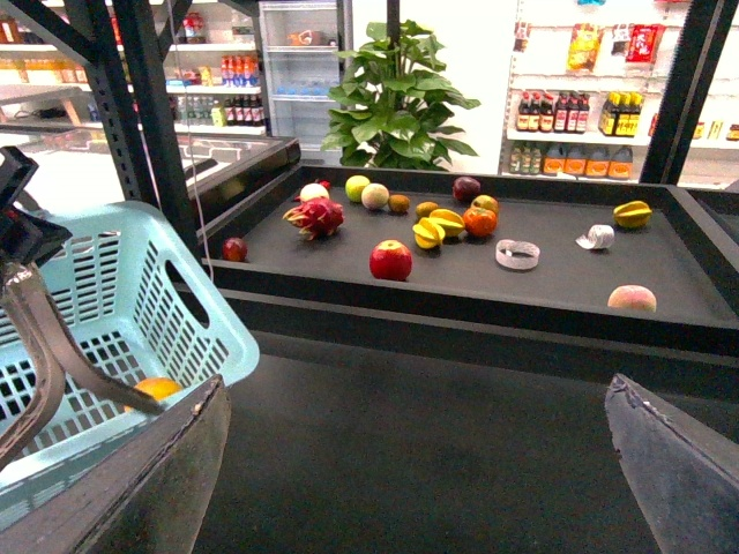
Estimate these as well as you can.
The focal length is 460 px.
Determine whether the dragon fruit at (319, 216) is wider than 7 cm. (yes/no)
yes
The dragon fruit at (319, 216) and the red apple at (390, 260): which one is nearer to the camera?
red apple
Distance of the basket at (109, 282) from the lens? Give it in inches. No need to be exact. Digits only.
23
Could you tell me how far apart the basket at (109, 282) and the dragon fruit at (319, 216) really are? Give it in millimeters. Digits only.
630
